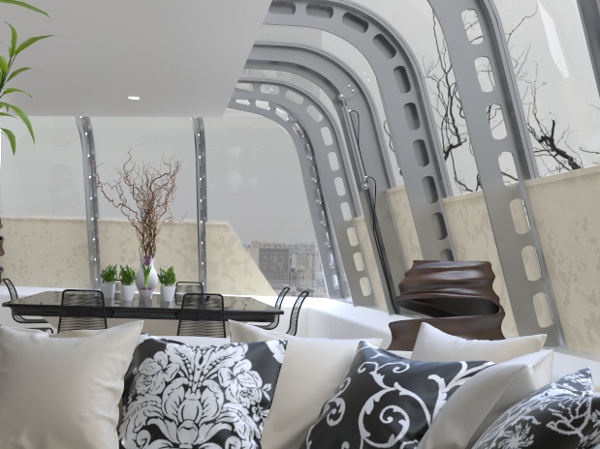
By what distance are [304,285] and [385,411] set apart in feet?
30.3

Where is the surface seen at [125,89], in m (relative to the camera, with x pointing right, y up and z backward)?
(-1.77, 1.37, -8.70)

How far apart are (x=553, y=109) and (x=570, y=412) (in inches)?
129

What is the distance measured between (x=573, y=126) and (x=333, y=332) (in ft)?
17.5

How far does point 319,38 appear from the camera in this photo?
7.85 metres

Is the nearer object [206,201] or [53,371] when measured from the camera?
[53,371]

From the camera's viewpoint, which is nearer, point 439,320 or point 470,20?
point 439,320

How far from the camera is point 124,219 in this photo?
11.9 metres

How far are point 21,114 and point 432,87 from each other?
18.1 feet

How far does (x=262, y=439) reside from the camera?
116 inches

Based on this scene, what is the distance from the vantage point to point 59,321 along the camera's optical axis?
7.02 meters

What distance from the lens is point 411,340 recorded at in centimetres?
442

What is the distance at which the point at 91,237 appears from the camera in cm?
1181

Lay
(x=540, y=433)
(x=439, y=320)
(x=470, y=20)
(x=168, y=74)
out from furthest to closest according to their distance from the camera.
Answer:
(x=168, y=74)
(x=470, y=20)
(x=439, y=320)
(x=540, y=433)

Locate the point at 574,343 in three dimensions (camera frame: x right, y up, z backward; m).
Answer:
(1.62, -0.71, -5.20)

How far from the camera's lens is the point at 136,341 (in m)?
2.98

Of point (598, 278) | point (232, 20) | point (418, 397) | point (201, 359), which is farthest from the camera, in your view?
point (232, 20)

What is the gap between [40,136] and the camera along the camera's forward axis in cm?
1172

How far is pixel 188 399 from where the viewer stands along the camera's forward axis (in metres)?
2.81

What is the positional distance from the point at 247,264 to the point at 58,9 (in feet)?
20.7

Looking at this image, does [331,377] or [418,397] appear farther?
[331,377]

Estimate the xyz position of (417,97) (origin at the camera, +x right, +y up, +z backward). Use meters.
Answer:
(0.91, 0.99, -6.88)

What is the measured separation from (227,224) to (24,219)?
2.91 meters
